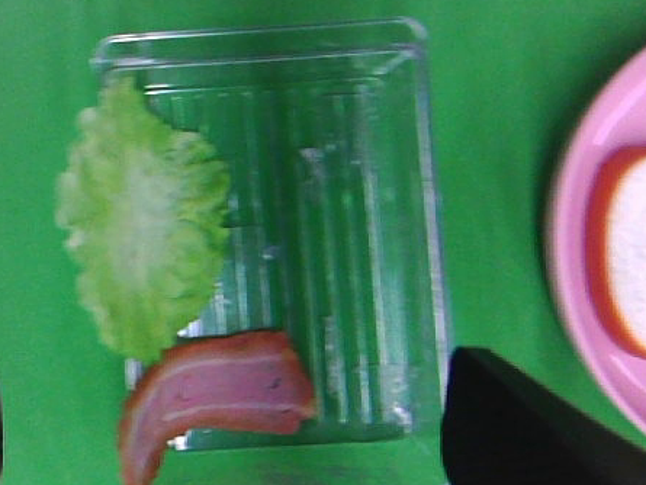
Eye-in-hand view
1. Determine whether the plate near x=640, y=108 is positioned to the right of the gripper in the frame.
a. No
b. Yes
b
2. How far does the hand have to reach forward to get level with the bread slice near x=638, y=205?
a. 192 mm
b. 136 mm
a
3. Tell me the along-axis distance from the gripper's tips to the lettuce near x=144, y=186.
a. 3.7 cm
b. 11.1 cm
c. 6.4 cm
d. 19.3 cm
d
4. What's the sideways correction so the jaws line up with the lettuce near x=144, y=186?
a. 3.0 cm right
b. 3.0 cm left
b
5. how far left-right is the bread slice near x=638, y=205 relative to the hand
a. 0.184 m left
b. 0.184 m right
b
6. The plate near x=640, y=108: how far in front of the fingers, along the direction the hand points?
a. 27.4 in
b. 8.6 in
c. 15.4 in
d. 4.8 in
b
